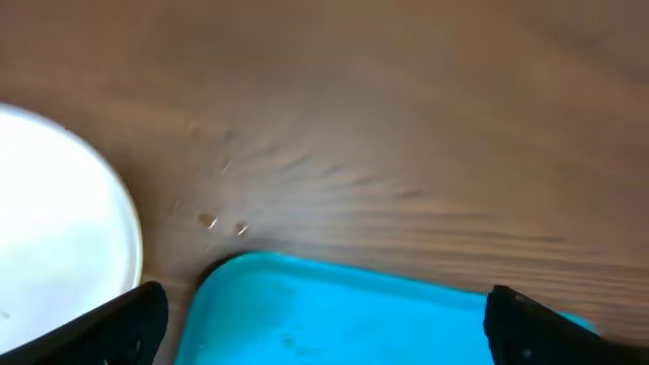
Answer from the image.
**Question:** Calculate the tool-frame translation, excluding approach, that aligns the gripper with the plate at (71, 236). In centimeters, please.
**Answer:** Left: 17.3 centimeters, down: 5.8 centimeters

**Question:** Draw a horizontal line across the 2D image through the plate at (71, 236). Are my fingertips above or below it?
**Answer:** Below

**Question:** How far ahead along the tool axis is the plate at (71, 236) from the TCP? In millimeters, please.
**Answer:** 112 millimeters

